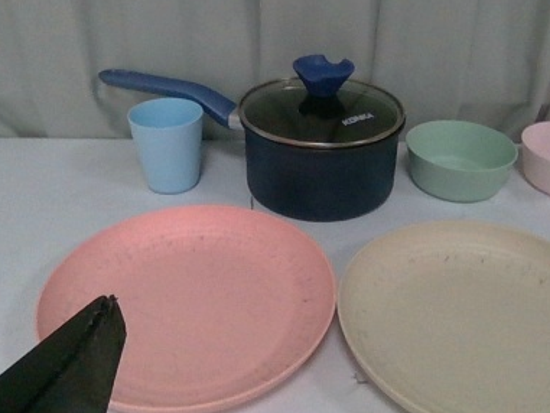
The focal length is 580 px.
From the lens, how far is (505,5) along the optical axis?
608 millimetres

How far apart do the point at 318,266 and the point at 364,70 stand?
0.885 ft

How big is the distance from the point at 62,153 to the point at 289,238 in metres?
0.33

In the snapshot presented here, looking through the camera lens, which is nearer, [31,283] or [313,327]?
[313,327]

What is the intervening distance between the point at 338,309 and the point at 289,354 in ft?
0.16

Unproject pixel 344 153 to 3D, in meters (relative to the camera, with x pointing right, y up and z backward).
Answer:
(0.064, 0.049, -0.526)

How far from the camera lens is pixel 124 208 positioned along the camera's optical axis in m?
0.60

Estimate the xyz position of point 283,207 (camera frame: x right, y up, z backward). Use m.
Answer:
(0.009, 0.000, -0.578)

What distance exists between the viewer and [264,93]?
607 millimetres

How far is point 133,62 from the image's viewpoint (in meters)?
0.64

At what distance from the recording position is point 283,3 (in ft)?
1.94

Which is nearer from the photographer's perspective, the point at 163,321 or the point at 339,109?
the point at 163,321

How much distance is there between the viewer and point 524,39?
0.63m

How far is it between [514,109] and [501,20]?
117 millimetres

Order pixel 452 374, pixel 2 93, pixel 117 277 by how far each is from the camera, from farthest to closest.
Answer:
pixel 2 93 → pixel 117 277 → pixel 452 374

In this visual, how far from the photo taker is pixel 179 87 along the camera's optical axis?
2.049 feet

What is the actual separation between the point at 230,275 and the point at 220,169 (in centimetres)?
18.9

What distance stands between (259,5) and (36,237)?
324 mm

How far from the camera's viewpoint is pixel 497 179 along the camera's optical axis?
58.8 cm

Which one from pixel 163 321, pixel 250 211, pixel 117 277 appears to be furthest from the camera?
pixel 250 211

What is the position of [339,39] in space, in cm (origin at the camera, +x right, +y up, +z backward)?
(7.1, 18.3, -62.1)

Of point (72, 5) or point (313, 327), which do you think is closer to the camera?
point (313, 327)

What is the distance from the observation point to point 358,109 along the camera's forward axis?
0.56m
